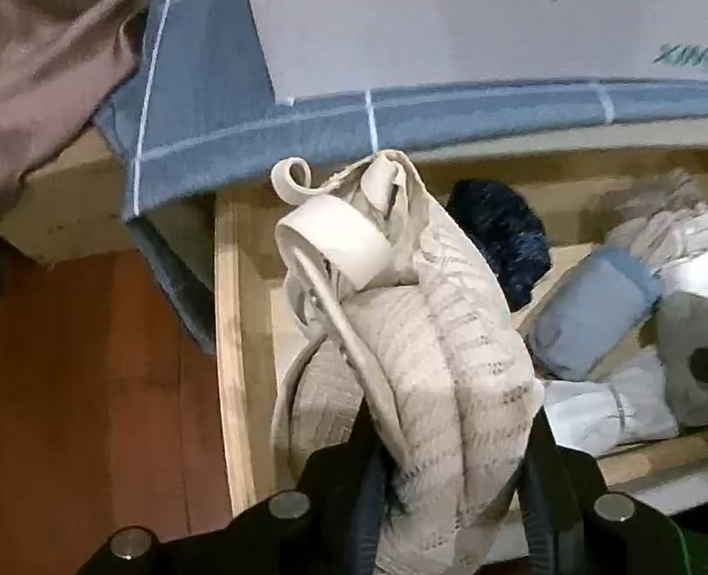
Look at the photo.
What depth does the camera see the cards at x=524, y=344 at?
I can't see the cards here.
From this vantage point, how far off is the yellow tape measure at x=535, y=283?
I can't tell, because I don't see any yellow tape measure.
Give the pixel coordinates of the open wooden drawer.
x=239, y=322
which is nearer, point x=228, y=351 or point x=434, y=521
Point x=434, y=521, I think.
